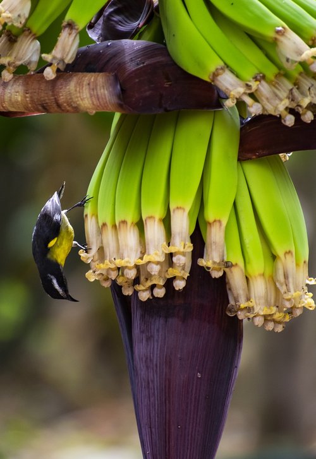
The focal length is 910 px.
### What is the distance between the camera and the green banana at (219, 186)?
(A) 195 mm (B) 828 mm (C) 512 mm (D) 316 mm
(B)

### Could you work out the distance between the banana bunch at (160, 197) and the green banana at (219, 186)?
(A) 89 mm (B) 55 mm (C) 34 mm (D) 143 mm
(B)

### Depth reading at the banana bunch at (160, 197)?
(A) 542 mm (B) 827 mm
(B)

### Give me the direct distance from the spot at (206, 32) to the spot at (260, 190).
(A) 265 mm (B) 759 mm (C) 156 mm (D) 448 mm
(C)

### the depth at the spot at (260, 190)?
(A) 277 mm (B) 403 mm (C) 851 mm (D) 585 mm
(C)

